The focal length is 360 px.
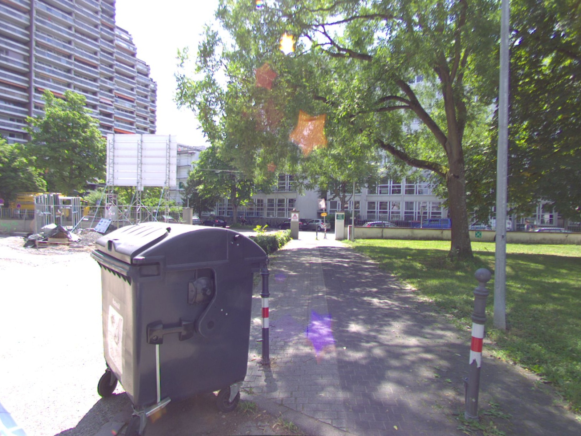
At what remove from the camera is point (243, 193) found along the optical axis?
4512 centimetres

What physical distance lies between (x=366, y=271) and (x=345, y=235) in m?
15.5

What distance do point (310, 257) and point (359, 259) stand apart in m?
1.58

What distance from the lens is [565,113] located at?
11922 mm

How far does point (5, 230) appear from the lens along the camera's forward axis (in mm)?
25263

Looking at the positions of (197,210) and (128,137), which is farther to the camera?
(197,210)

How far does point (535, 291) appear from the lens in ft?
22.1

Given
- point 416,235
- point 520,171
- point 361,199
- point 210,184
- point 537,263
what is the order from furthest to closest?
point 361,199 > point 210,184 > point 416,235 > point 520,171 > point 537,263

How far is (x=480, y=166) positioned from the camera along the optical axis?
14.5 metres

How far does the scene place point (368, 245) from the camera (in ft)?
57.7

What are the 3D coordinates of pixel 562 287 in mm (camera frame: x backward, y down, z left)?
(-7195, 1282, -5182)

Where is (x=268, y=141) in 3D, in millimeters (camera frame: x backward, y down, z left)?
(-9222, -1899, 564)

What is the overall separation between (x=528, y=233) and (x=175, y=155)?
77.6ft

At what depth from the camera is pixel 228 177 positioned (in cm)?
4140

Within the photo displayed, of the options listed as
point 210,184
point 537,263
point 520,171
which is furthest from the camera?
point 210,184

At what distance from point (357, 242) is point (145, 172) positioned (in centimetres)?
1501

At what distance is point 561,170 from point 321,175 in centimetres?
986

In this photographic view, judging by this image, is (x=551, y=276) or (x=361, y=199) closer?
(x=551, y=276)

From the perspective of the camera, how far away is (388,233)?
24.3 m

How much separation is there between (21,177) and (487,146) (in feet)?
172

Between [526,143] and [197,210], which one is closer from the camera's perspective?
[526,143]

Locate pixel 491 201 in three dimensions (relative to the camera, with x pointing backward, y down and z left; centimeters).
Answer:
(-1414, -61, -761)

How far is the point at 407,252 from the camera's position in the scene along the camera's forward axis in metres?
14.3
